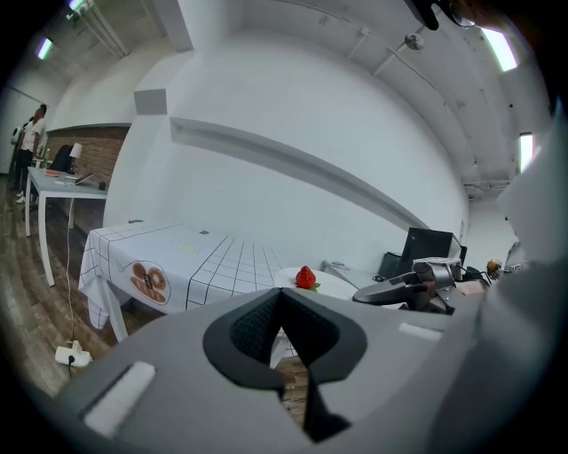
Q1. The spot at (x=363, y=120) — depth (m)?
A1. 0.88 m

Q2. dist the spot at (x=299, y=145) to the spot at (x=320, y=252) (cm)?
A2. 84 cm

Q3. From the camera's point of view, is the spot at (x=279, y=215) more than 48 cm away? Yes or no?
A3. yes

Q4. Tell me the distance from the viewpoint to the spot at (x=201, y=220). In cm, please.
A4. 90 cm

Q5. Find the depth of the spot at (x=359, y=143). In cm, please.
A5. 90 cm

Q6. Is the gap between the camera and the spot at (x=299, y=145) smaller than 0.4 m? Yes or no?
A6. no

